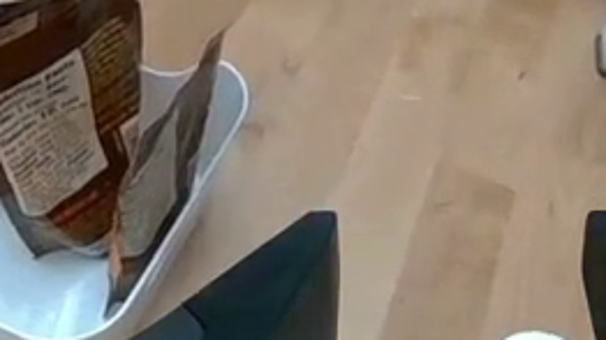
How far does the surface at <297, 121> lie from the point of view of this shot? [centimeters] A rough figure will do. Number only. 42
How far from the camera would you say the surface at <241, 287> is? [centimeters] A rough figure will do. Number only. 8
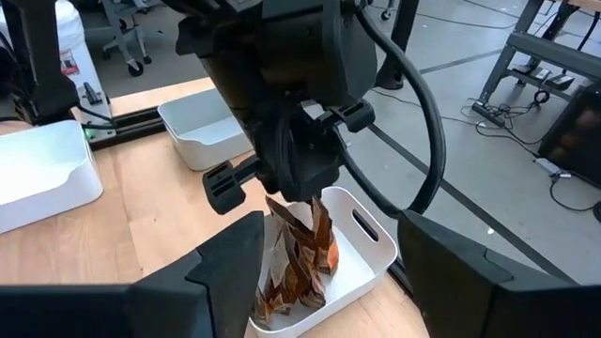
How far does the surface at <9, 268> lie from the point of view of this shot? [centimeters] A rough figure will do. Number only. 41
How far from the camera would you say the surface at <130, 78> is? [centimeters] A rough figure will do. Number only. 243
